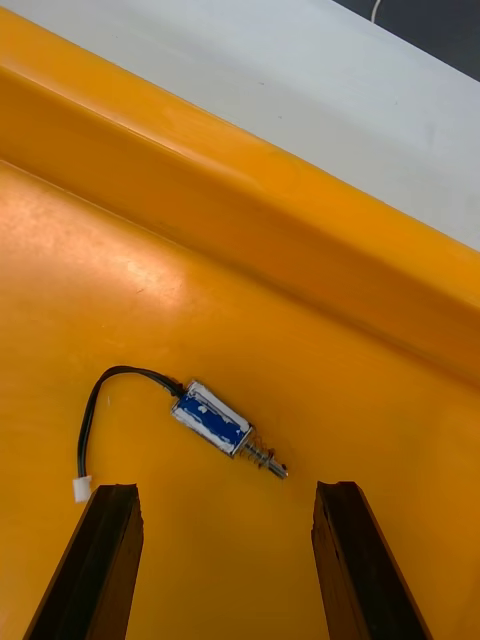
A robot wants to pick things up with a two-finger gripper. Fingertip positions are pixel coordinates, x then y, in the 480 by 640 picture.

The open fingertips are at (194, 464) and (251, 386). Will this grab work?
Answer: Yes

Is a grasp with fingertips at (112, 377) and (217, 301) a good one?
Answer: No

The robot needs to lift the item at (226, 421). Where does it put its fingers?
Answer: [[204, 472], [262, 394]]

